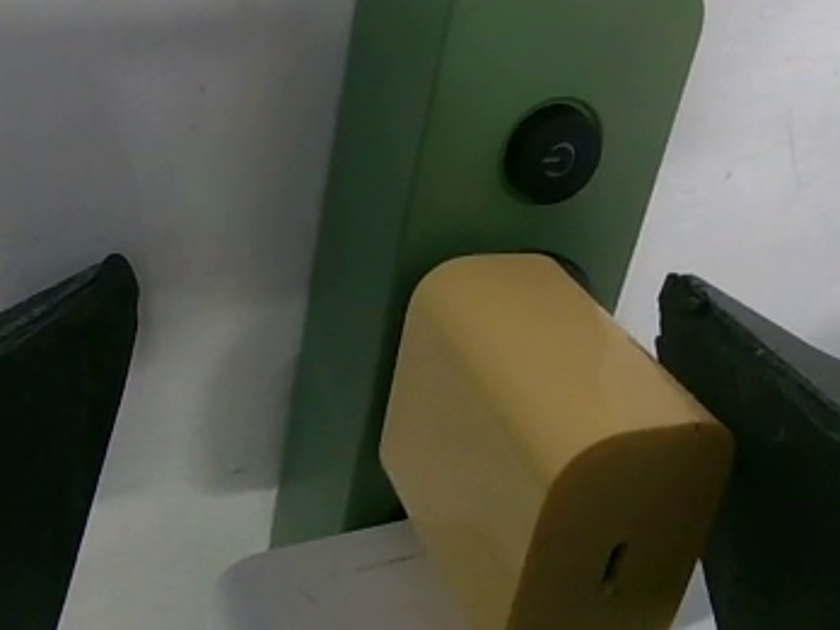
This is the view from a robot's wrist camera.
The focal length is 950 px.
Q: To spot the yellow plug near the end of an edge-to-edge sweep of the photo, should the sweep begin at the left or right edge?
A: Left
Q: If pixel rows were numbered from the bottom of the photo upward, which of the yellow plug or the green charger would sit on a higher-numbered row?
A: The green charger
